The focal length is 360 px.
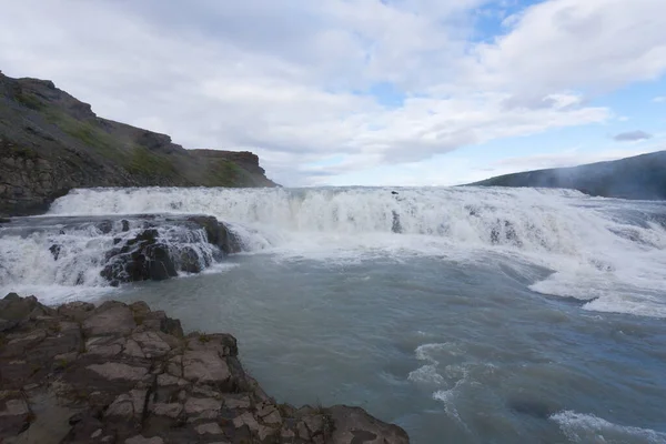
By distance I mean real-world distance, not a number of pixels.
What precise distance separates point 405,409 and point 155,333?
3.55 meters

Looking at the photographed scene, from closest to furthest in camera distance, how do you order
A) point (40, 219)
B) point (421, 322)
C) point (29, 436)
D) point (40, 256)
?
point (29, 436) < point (421, 322) < point (40, 256) < point (40, 219)

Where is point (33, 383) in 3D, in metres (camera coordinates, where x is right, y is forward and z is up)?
(-3.03, 3.66, -1.64)

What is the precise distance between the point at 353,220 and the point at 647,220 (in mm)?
16899

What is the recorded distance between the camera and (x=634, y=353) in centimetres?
660

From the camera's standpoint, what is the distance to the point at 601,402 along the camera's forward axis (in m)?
5.14

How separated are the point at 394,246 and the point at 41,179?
68.1 ft

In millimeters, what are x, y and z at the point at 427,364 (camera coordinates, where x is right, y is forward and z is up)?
(1586, 6035, -2383)

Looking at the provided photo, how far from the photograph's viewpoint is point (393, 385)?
5.43m

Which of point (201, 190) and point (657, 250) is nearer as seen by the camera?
point (657, 250)

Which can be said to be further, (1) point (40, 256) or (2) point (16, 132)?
(2) point (16, 132)

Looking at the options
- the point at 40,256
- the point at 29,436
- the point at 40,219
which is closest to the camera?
the point at 29,436

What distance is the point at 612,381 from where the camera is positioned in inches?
223

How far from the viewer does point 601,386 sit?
5512 millimetres

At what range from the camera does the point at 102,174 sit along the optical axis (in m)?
30.8

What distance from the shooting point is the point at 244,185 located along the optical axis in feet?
229

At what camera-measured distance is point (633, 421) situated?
186 inches

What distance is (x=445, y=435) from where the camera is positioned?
171 inches

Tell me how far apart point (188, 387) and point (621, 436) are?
203 inches

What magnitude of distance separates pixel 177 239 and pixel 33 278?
4232 mm

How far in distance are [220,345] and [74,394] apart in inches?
71.5

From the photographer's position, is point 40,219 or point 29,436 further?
point 40,219

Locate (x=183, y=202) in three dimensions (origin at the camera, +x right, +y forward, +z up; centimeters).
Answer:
(-910, 2202, 118)
